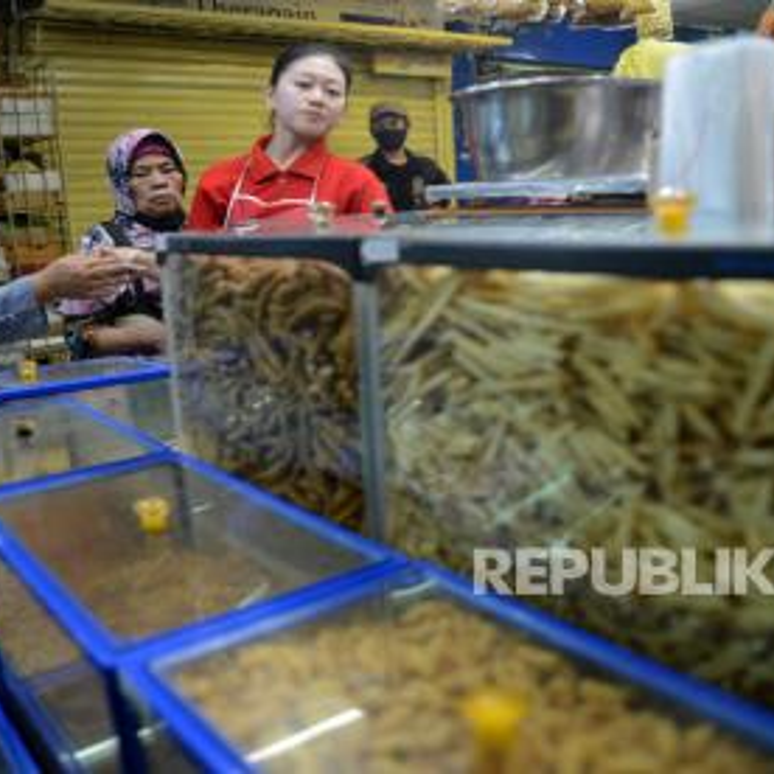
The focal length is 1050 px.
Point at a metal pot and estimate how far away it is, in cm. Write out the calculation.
Position in the image: (559, 127)
Edge pixels: (464, 130), (657, 124)
Apparent span = √((657 − 464)² + (130 − 124)²) = 193 px
Real span ≈ 32.1 cm
Depth = focal length × real span / apparent span = 1050 × 32.1 / 193 = 174.6 cm
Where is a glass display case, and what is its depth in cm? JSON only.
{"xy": [660, 427], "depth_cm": 116.5}
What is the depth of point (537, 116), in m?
1.734
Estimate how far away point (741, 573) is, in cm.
113.3
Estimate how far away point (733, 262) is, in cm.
104.6
